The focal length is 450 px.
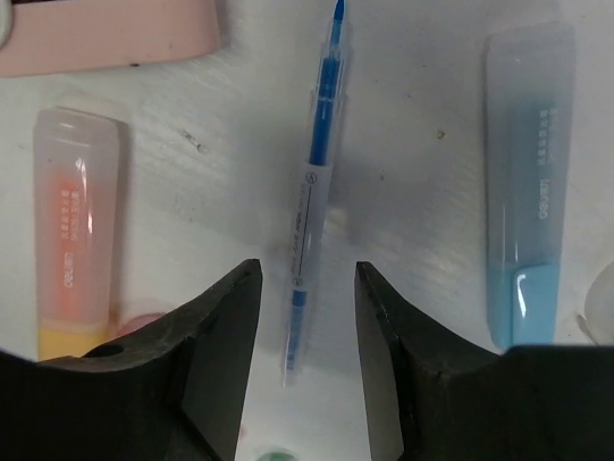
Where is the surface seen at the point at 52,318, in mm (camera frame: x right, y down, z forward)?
(-88, 30, 156)

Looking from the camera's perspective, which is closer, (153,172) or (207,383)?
(207,383)

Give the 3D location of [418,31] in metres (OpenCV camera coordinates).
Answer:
(0.031, -0.055, 0.120)

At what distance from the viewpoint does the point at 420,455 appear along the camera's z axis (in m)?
0.065

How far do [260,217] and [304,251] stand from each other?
0.020 meters

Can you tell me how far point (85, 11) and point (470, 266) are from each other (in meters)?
0.141

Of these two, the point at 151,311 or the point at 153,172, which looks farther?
the point at 151,311

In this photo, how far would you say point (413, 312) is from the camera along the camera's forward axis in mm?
99

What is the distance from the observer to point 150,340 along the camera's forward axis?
0.275 feet

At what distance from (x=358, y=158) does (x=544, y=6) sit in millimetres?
66

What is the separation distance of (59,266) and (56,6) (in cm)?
8.1

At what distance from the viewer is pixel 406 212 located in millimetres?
151

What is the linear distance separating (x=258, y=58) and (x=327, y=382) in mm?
137

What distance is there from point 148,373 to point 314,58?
0.315 feet

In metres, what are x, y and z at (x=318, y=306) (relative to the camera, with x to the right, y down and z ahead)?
(0.004, 0.029, 0.173)

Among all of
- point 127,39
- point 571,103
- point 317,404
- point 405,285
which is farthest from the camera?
point 317,404

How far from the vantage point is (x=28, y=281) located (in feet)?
0.548

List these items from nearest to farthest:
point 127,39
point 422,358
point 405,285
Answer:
1. point 422,358
2. point 127,39
3. point 405,285

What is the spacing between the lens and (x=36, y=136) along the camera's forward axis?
0.423ft

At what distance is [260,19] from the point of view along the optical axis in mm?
119

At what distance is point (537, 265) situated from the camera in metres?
0.145

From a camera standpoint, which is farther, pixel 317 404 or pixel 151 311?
pixel 317 404

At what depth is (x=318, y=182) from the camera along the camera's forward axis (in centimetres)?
14.4
